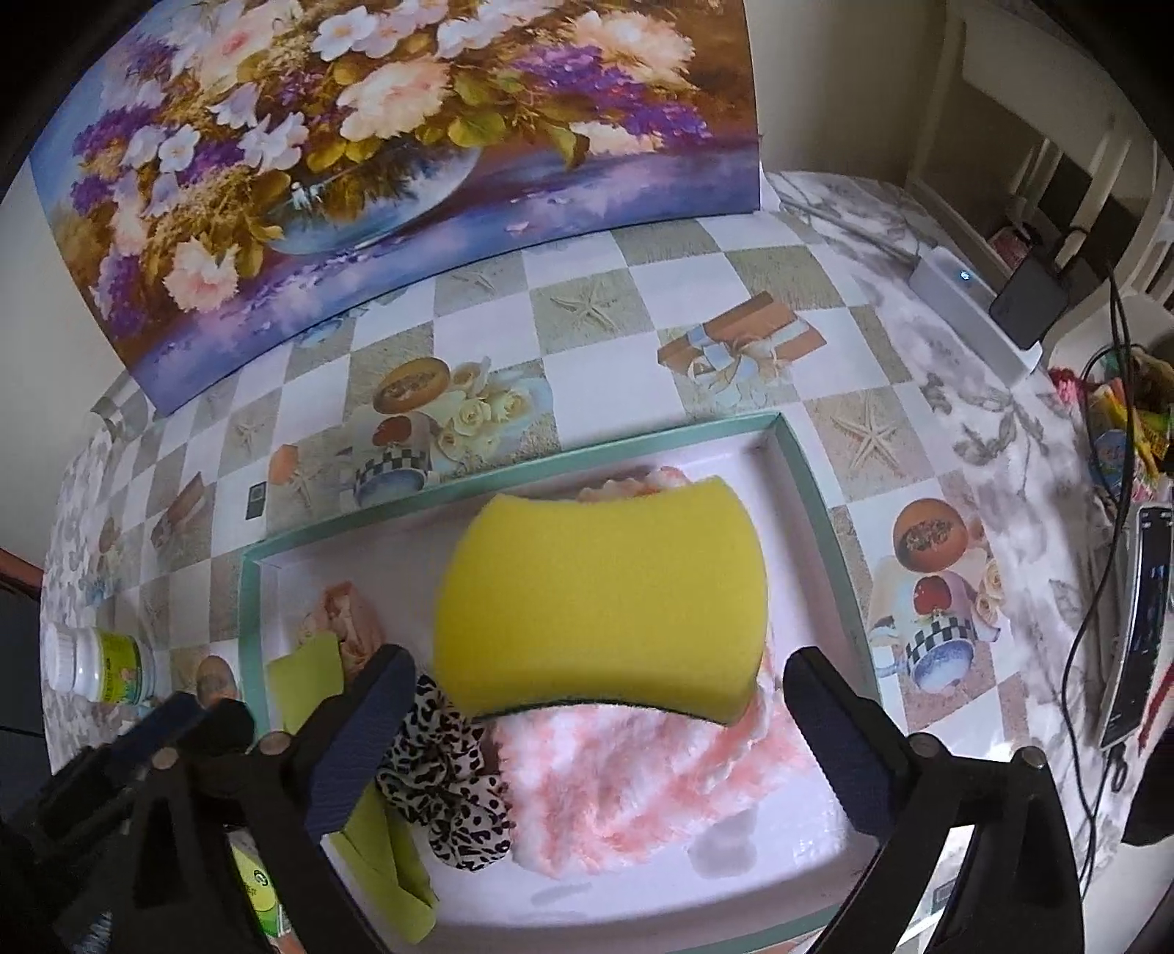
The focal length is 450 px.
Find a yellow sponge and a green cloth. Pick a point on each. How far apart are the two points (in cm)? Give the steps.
Yellow sponge: at (602, 602), depth: about 12.7 cm
Green cloth: at (305, 683), depth: about 16.2 cm
Difference across the image: about 14.1 cm
Depth difference = 16.2 - 12.7 = 3.5 cm
Total distance = sqrt(difference across the image^2 + depth difference^2) = sqrt(14.1^2 + 3.5^2) = 14.5 cm
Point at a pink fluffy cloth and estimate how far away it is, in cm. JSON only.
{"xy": [624, 786], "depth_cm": 14.6}
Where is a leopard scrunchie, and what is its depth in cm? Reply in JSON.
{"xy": [448, 786], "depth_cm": 15.2}
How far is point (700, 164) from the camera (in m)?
0.24
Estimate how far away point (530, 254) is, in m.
0.28
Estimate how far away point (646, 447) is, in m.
0.20
